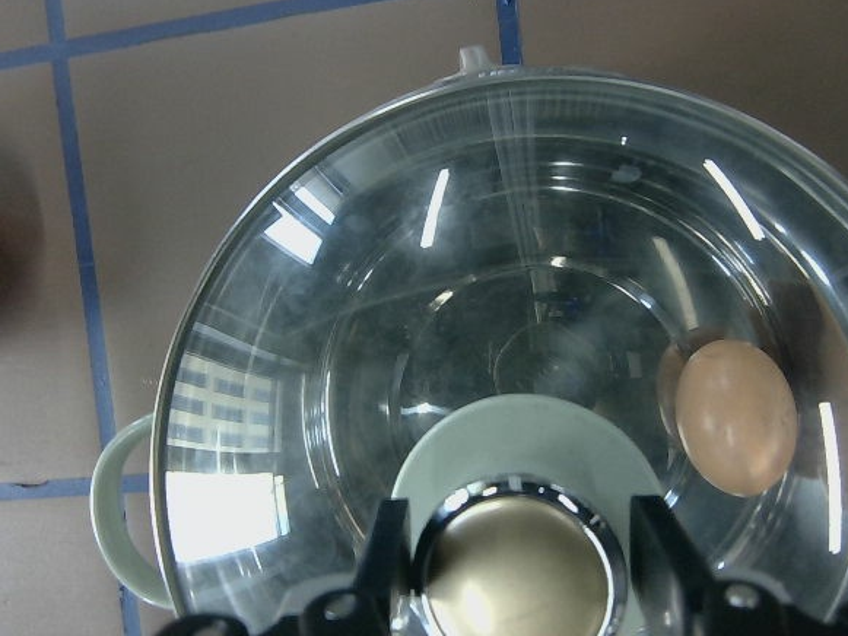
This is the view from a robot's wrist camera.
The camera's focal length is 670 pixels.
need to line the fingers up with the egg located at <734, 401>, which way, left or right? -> right
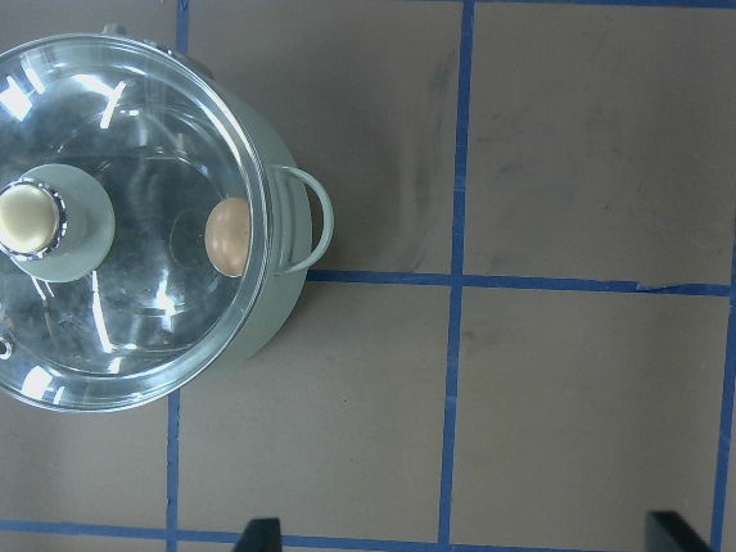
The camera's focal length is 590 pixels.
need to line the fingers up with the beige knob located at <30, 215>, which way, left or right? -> left
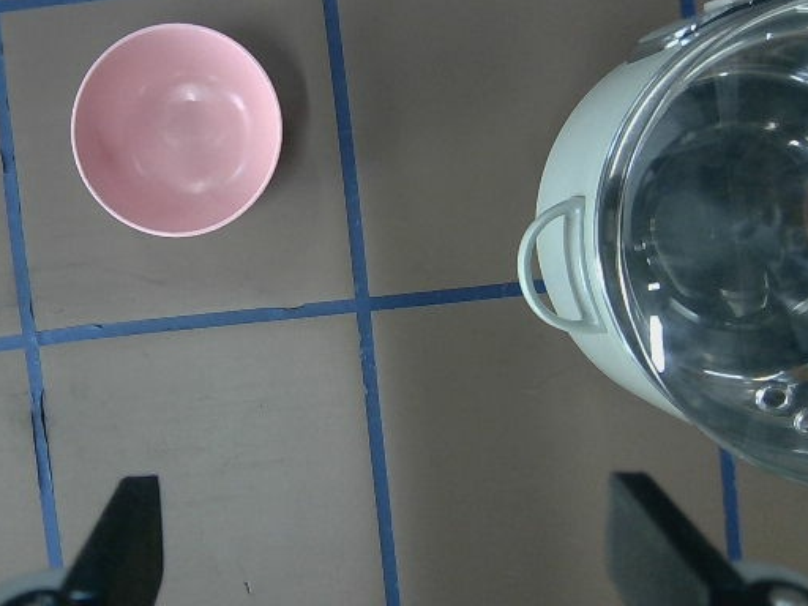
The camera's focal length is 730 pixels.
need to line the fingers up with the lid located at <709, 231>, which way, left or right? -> right
